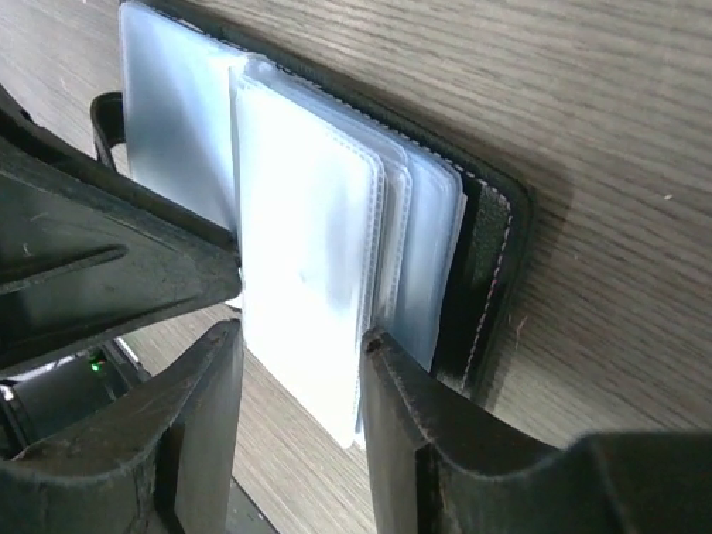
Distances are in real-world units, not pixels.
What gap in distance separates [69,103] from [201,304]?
0.17 metres

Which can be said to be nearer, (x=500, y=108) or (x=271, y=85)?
(x=500, y=108)

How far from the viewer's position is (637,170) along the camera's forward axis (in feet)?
0.32

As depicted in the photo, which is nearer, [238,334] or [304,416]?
[238,334]

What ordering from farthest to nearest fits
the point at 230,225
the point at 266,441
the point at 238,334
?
the point at 266,441 > the point at 230,225 > the point at 238,334

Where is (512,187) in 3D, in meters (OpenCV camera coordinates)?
(0.028, -0.014, 0.112)

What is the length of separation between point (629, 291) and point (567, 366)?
2.2 cm

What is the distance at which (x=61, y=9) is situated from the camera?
255mm

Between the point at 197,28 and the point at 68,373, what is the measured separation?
0.937ft

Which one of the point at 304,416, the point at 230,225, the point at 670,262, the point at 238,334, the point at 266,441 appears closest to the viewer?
the point at 670,262

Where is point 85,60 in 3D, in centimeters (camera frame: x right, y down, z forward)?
(-11.7, -9.0, 25.5)

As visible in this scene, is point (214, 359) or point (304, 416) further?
point (304, 416)

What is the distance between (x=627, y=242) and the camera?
0.10 meters

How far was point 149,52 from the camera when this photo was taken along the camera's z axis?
189 millimetres

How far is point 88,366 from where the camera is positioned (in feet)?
1.27

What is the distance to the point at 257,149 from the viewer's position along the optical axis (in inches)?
5.94

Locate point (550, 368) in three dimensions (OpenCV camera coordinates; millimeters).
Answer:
(38, 20, 125)

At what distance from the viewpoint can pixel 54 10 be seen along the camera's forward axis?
0.857 feet

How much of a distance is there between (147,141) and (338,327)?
0.11 meters

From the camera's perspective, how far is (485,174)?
0.11m

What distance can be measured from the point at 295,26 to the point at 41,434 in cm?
31.6

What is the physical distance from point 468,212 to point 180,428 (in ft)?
0.22

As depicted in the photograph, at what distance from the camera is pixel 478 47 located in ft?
0.36
